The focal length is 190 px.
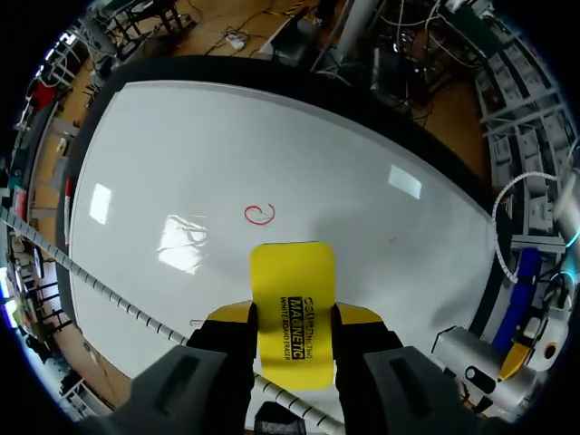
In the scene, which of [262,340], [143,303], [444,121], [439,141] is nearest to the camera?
[262,340]

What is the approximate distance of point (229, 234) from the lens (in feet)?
0.676

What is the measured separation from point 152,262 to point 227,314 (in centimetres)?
18.3

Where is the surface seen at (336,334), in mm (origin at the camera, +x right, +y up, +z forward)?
(21, -57, 83)

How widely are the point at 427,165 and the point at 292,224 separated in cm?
22.1

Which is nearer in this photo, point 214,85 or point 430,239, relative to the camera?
point 214,85

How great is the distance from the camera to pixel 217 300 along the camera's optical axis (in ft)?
0.670

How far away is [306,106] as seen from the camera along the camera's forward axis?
0.699 feet

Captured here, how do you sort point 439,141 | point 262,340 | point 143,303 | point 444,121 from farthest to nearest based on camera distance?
point 444,121
point 439,141
point 143,303
point 262,340

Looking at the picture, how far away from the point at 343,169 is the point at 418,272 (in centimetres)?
18.1

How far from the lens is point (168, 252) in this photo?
199 mm

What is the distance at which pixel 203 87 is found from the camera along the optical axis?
0.201 meters

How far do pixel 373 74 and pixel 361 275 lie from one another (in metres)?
1.028

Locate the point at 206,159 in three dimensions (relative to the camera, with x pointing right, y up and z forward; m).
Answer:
(-0.106, 0.074, 0.203)

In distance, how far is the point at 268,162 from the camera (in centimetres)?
21.0

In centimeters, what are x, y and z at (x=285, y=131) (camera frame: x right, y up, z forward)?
(-1.2, 10.8, 21.1)

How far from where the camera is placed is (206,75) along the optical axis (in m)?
0.201

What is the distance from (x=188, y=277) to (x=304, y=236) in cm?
15.1

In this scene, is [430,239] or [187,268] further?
[430,239]

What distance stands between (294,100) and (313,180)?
0.371 feet

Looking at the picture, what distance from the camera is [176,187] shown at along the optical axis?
200 mm

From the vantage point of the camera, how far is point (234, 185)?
0.207 metres

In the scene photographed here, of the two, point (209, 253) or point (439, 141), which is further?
point (439, 141)
